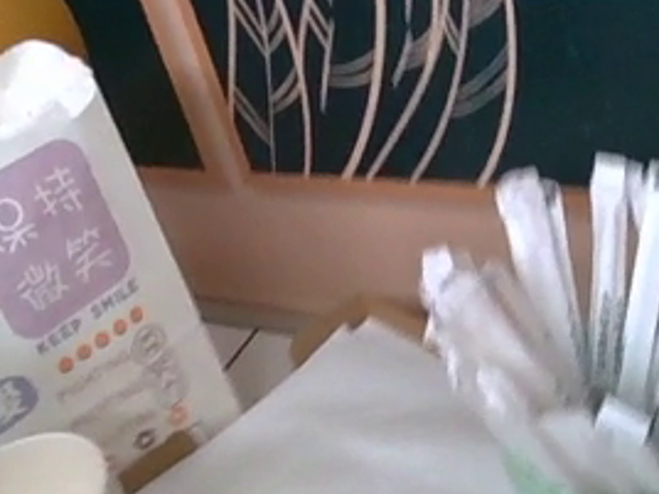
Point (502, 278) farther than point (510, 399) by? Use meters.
0.051 meters
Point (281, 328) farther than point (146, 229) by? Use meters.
0.207 meters
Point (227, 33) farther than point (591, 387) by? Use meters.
0.228 meters
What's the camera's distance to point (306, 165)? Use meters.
0.659 meters
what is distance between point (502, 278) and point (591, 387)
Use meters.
0.065 meters
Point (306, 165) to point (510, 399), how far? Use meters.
0.365 meters
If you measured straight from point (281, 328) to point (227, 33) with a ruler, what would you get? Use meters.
0.222 meters
